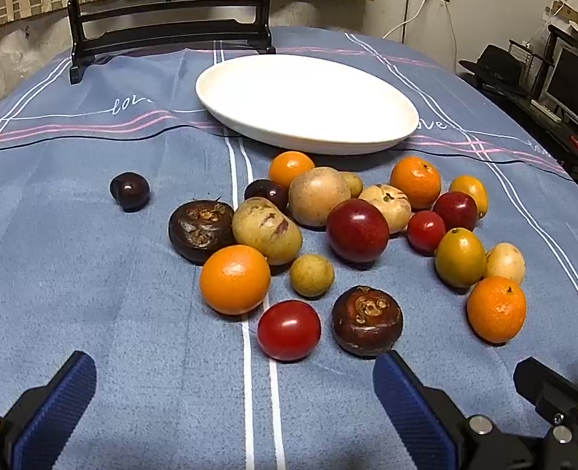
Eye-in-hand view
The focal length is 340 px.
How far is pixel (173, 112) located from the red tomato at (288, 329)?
approx 29.8 centimeters
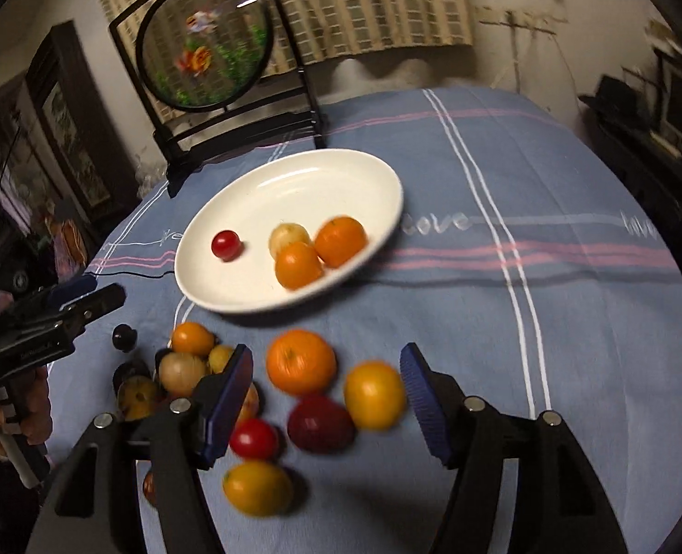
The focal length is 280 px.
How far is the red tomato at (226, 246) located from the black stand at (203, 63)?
approx 40.4 centimeters
